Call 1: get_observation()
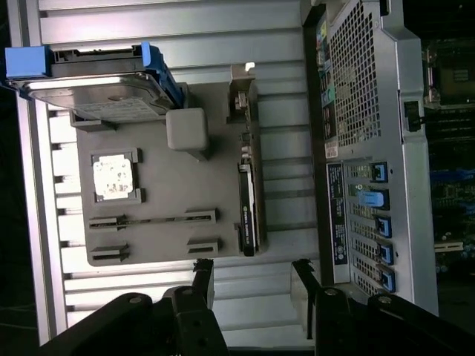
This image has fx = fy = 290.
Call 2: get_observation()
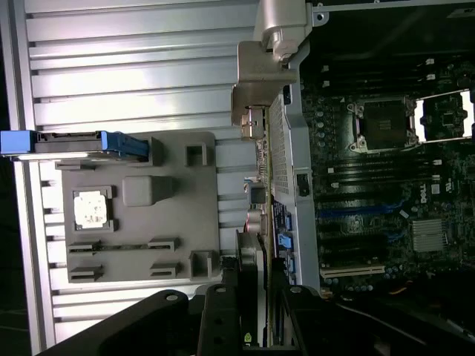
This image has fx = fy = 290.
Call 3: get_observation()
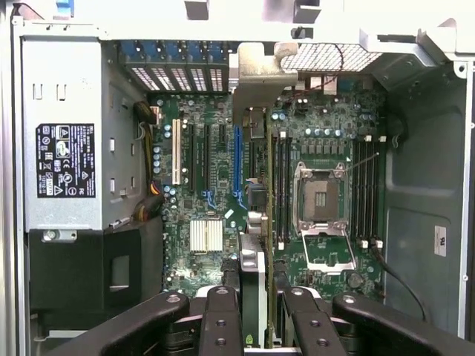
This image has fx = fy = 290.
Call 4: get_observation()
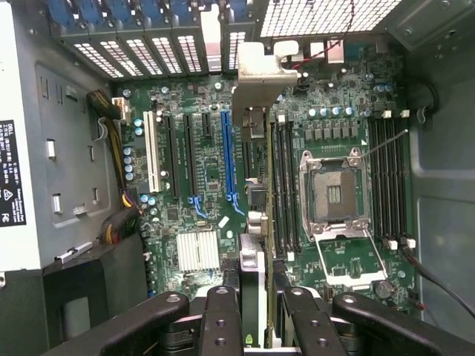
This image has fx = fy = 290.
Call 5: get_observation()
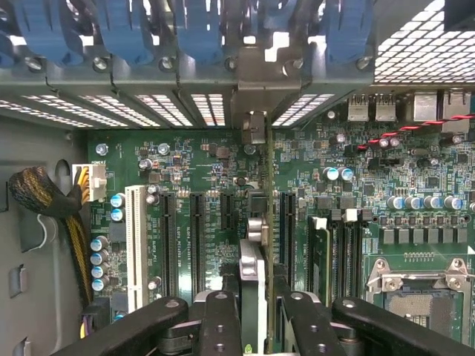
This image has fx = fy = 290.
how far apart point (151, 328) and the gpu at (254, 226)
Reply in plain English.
I'd say 77 millimetres.
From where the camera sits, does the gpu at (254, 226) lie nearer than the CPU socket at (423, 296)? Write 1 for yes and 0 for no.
1
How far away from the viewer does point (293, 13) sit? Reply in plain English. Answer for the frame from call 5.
Looks like 82 millimetres.
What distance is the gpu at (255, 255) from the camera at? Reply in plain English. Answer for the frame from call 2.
The camera is 137 millimetres from the gpu at (255, 255).
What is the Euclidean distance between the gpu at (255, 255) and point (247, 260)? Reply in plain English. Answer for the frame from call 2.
approx 5 millimetres
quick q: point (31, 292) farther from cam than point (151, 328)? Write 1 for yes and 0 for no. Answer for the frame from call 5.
1
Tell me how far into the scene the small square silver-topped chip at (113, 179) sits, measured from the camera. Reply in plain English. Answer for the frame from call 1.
The camera is 332 millimetres from the small square silver-topped chip at (113, 179).
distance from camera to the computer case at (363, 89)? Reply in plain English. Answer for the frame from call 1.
That's 237 millimetres.
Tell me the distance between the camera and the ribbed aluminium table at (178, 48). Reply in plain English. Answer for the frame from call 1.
Approximately 352 millimetres.
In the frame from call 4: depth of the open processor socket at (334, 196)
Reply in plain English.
About 328 millimetres.
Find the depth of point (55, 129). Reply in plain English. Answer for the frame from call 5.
Close to 172 millimetres.
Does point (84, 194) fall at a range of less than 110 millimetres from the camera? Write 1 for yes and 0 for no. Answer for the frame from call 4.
0
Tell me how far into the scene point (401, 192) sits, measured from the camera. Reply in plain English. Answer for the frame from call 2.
It's about 405 millimetres away.
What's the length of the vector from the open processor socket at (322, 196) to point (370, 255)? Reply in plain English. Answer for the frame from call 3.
Straight line: 109 millimetres.
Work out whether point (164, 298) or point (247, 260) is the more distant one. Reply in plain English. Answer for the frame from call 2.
Point (247, 260) is farther.
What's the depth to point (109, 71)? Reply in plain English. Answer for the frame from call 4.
Roughly 285 millimetres.
